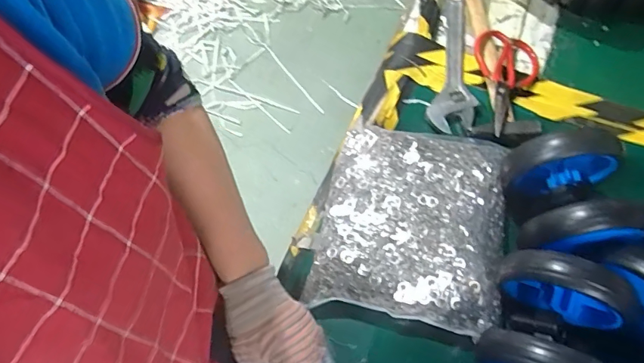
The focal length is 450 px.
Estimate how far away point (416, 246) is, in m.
0.54
